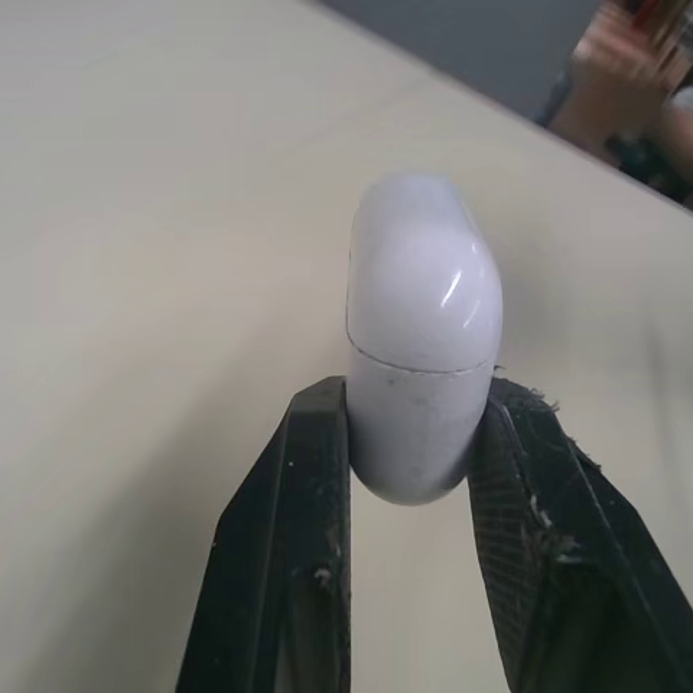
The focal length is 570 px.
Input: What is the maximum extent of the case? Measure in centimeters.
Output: 4.8cm
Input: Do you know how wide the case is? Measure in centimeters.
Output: 2.0cm
